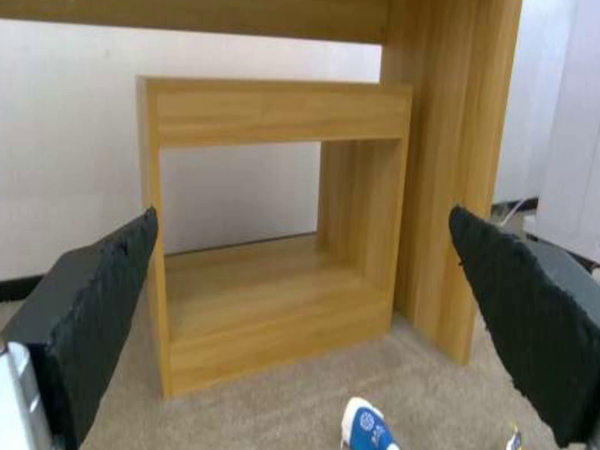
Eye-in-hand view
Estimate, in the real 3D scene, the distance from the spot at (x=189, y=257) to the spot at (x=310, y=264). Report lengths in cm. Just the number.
34.8
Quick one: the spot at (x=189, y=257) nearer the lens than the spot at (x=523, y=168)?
Yes.
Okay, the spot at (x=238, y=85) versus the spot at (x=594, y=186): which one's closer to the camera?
spot at (x=238, y=85)
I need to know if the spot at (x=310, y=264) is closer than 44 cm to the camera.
No.
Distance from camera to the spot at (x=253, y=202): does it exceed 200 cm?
No.
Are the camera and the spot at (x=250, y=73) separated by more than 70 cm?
Yes.
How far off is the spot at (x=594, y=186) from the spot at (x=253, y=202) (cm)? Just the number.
113.5
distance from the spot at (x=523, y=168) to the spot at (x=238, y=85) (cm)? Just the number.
172.0
